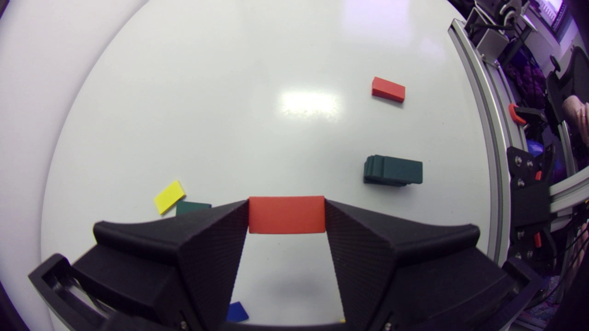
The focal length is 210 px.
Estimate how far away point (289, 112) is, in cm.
23.3
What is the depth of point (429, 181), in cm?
18.7
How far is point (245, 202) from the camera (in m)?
0.132
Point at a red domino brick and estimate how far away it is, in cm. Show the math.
Pixel: (287, 214)
Edges: (286, 196), (287, 234)
Apparent span = sqrt((287 - 286)**2 + (234 - 196)**2) = 38 px
Actual span ~ 2.7 cm
Distance from the camera = focal length * actual span / apparent span = 210 * 2.7 / 38 = 14.9 cm
